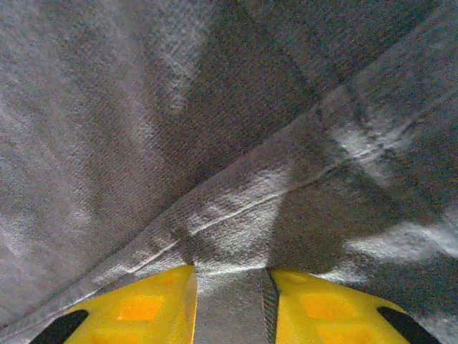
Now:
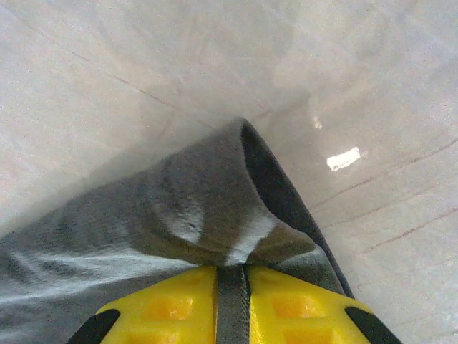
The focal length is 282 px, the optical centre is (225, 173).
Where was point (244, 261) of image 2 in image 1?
moved
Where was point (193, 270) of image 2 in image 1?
on the gripper
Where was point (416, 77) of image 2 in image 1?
out of view
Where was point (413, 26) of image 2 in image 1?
out of view
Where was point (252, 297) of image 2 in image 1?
on the gripper
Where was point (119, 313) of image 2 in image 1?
on the gripper
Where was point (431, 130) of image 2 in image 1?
out of view
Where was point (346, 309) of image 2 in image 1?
on the gripper
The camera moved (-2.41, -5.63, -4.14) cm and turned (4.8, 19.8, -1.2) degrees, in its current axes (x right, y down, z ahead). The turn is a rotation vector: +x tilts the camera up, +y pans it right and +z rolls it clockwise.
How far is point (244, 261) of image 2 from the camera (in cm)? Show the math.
Match in image 1: it moved, so can't triangulate
Estimated depth: about 8.7 cm
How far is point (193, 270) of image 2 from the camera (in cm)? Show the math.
Match in image 1: it moves with the camera, so can't triangulate
Estimated depth: about 8.4 cm
